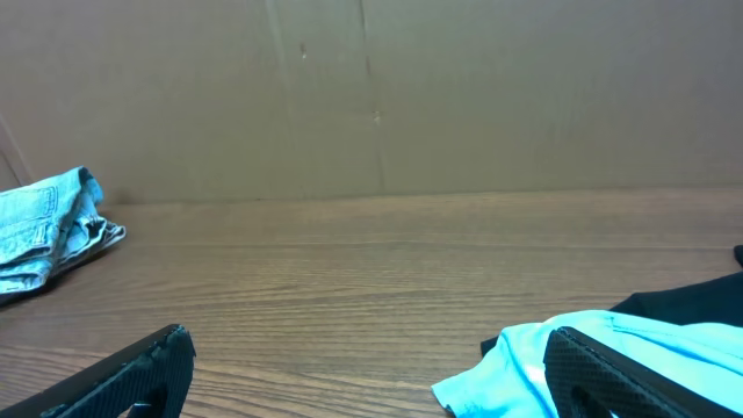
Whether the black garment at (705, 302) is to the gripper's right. Yes
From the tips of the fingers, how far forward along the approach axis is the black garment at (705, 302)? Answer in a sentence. The black garment at (705, 302) is 7.5 inches ahead.
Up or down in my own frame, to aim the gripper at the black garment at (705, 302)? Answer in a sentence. You'd move down.
